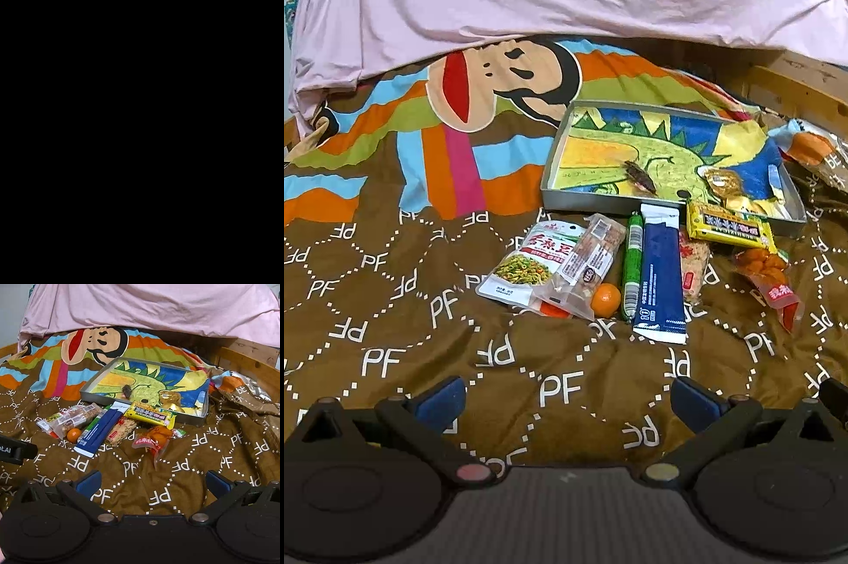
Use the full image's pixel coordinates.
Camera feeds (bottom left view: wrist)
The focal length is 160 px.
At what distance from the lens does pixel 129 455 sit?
0.293 meters

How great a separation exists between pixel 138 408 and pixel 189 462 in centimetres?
17.0

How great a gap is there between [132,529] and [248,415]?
39.0 centimetres

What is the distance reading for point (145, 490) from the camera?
0.228 metres

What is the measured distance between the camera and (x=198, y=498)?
21.3cm

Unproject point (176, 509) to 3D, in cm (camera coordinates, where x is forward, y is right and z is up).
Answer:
(20.5, 5.1, -12.4)

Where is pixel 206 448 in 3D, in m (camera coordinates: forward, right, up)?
(0.288, 0.126, -0.047)

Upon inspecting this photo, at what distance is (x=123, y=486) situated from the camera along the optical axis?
0.244 m

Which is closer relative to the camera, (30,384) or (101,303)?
(30,384)

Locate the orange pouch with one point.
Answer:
[156,438]

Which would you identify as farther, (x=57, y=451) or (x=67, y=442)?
(x=67, y=442)

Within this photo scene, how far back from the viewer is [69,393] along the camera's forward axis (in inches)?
19.48

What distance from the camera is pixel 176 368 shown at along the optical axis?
1.858 ft

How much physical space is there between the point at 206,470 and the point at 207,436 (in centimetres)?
9.0

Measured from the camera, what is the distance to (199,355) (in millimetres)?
857

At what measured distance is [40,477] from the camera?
8.14 inches

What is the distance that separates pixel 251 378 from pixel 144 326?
0.535m

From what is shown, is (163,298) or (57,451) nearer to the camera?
(57,451)
